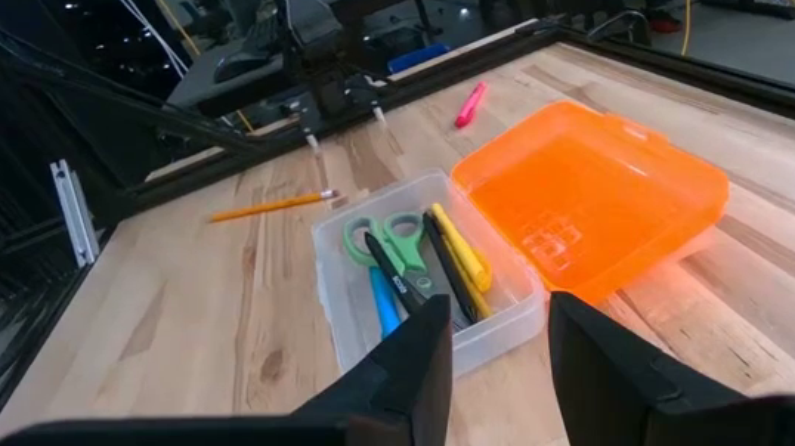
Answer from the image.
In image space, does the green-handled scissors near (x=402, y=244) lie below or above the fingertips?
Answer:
above
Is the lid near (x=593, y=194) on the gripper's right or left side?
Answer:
right
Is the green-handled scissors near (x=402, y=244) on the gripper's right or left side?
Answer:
left
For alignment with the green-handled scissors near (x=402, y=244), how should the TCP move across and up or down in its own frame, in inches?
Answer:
2.1 in to the left, 3.8 in down
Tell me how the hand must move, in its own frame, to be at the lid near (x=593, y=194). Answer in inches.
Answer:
4.1 in to the right, 2.2 in down, 11.1 in forward
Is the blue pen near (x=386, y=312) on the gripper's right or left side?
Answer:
left
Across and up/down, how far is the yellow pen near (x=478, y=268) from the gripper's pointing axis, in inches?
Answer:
0.3 in to the right, 3.7 in down
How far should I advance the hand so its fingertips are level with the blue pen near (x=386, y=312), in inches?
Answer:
7.9 in
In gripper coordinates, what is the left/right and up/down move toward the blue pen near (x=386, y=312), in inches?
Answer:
2.3 in to the left, 4.7 in down
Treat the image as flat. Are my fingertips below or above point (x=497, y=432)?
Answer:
above
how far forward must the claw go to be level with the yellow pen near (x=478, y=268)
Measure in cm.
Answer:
22.0 cm
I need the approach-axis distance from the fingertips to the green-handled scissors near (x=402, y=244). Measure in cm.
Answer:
27.1 cm
